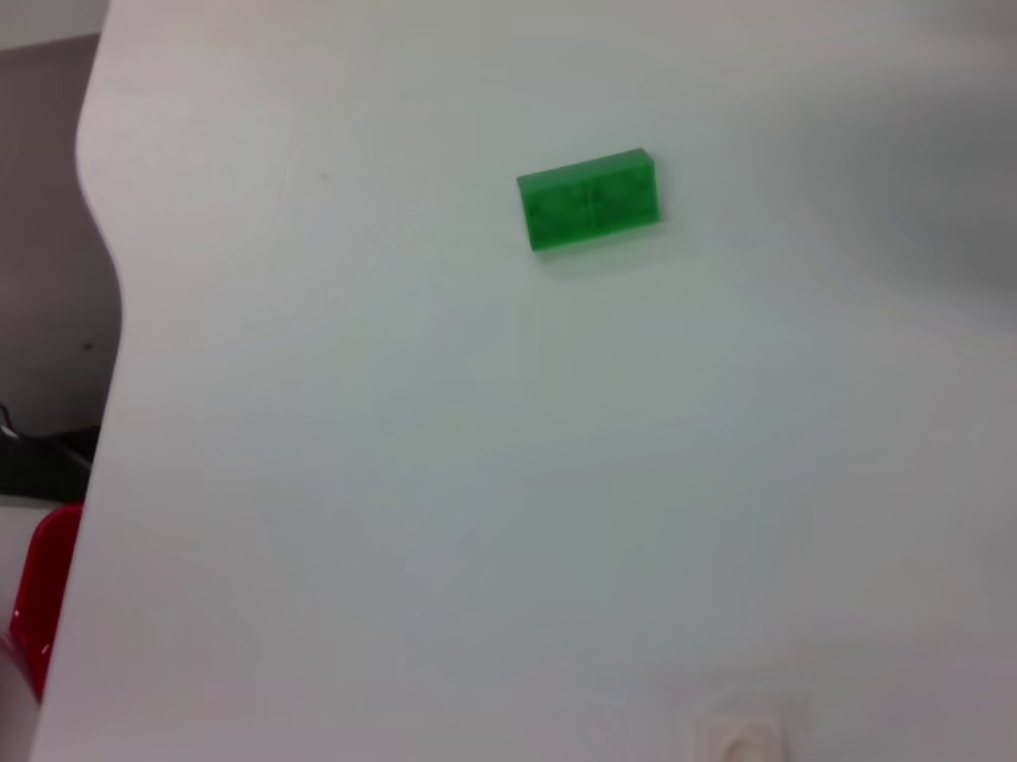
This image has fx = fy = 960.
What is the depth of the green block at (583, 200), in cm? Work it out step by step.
Actual span ≈ 3.0 cm
Endpoints: (527, 214), (655, 184)
Apparent span = sqrt((655 - 527)^2 + (214 - 184)^2) = 131 px
Depth = focal length * actual span / apparent span = 960 * 3.0 / 131 = 22.0 cm
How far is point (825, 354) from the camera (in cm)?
21.5
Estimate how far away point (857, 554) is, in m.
0.199
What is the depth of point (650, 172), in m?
0.221
